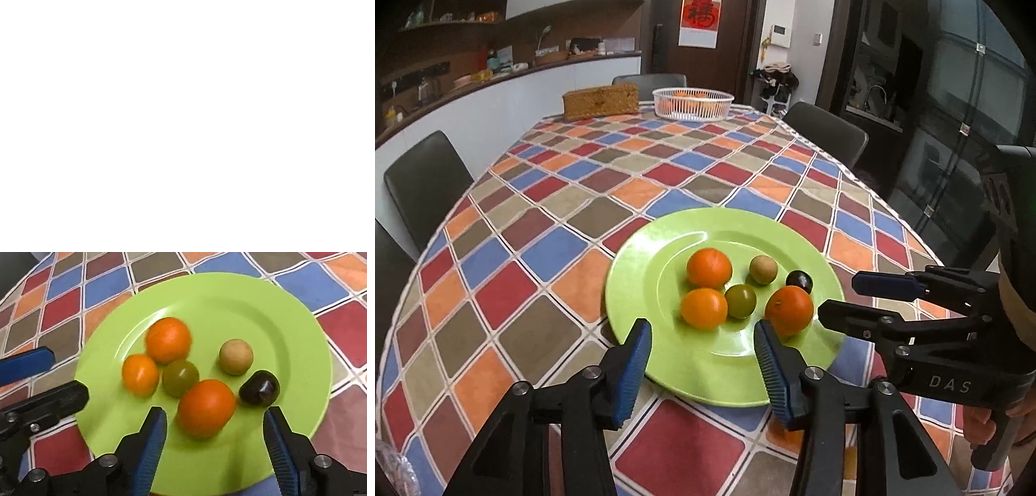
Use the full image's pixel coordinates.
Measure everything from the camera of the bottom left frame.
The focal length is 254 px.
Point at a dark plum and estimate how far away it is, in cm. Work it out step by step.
Location: (259, 388)
Edges: (247, 405), (274, 376)
Size in the image = sqrt((274 - 247)**2 + (405 - 376)**2) = 40 px
Physical size ~ 2.8 cm
Distance from the camera = focal length * physical size / size in the image = 254 * 2.8 / 40 = 17.8 cm
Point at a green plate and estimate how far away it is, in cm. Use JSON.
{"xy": [297, 325], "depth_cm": 21.3}
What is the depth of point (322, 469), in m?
0.071
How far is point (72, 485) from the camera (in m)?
0.065
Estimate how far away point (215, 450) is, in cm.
16.0
